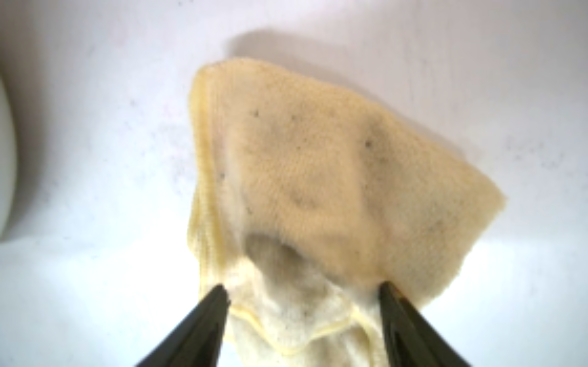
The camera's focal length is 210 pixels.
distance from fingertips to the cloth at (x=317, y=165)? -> approx 58 mm
